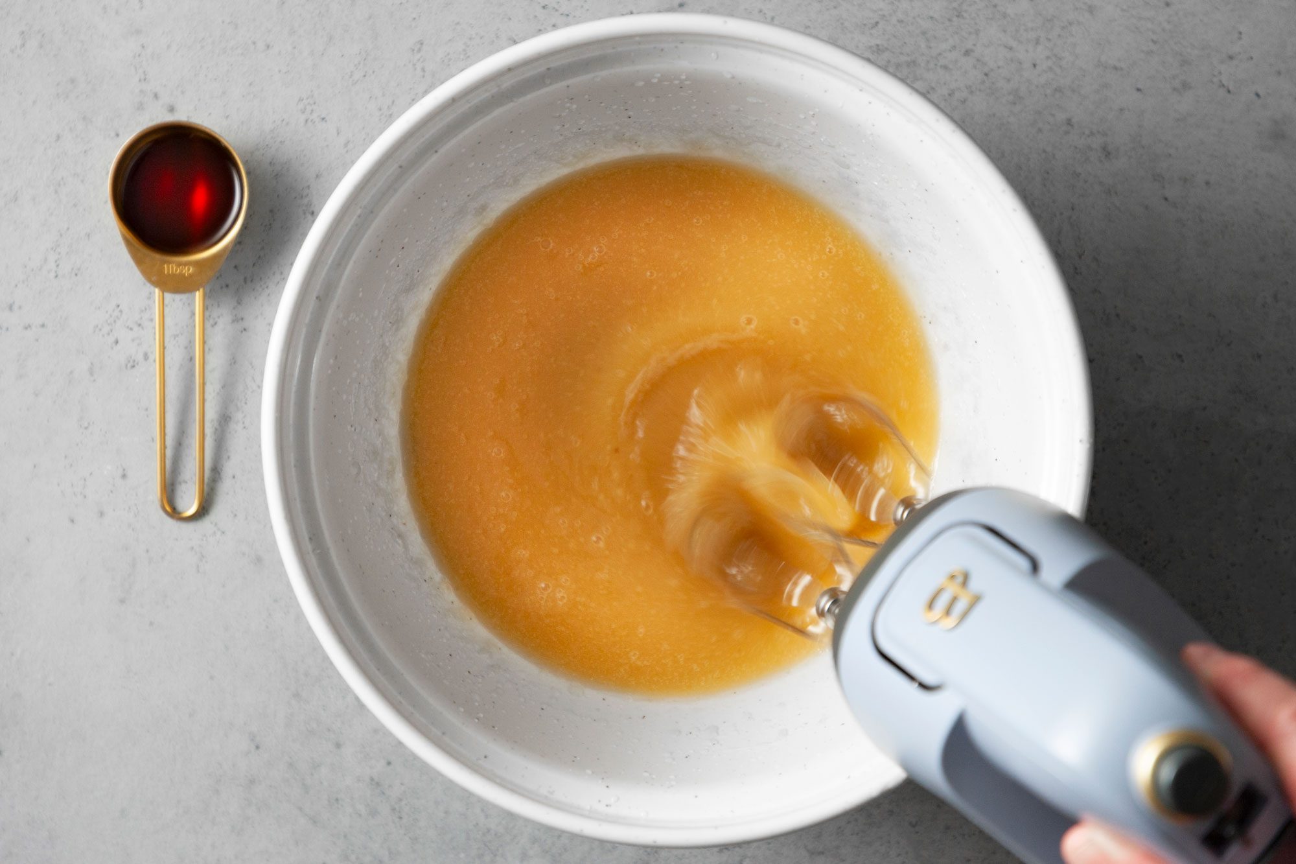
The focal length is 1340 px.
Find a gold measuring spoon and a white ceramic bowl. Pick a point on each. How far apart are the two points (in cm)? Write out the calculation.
Gold measuring spoon: at (177, 242), depth ~ 45.2 cm
White ceramic bowl: at (393, 287), depth ~ 42.5 cm
Offset in the image plane ~ 8.0 cm
Depth offset = 45.2 - 42.5 = 2.7 cm
Distance = sqrt(offset in the image plane**2 + depth offset**2) = sqrt(8.0**2 + 2.7**2) = 8.4 cm
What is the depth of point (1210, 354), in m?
0.449
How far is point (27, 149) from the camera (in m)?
0.471
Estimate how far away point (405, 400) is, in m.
0.452
